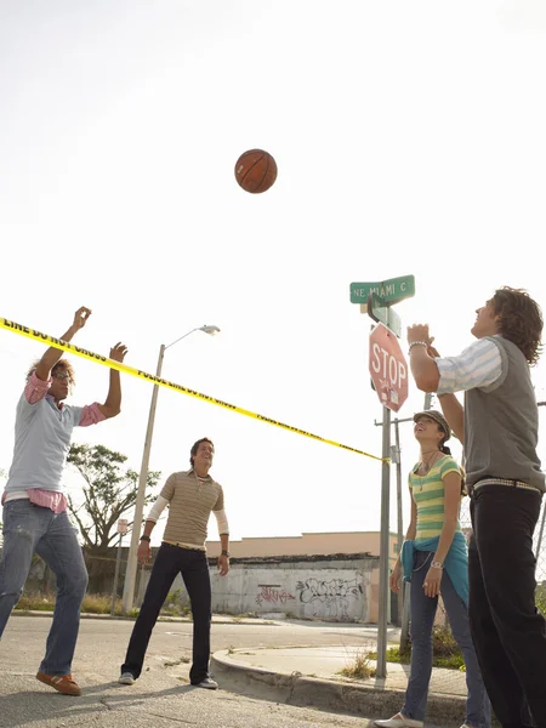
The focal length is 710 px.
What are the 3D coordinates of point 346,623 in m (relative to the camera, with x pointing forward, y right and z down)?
(35.66, 3.67, 12.95)

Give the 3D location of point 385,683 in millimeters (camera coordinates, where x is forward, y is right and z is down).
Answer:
(5355, 843, 2401)

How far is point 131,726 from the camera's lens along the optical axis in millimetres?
3453

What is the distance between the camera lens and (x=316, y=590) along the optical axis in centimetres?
3856

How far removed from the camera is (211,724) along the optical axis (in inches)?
144

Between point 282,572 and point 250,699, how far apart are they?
3650 cm

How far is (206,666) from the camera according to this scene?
5.66m

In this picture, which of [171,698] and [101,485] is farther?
[101,485]

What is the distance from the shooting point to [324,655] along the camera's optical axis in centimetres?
812

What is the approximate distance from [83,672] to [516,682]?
12.5ft

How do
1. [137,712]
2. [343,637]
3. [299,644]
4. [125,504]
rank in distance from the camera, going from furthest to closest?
[125,504]
[343,637]
[299,644]
[137,712]

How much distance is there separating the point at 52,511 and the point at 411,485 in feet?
7.62

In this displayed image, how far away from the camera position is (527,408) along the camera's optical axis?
3.04 metres

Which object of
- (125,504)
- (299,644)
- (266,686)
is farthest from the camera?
(125,504)

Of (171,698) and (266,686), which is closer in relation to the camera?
(171,698)

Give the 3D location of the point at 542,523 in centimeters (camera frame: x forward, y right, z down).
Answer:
(803, 304, 180)

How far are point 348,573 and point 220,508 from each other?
33.5m

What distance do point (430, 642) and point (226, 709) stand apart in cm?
130

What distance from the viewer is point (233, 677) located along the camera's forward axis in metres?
6.29

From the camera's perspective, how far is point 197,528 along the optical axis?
5762mm

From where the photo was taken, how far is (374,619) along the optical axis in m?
36.4

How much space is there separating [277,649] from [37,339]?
646 centimetres

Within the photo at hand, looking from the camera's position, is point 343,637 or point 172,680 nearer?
point 172,680
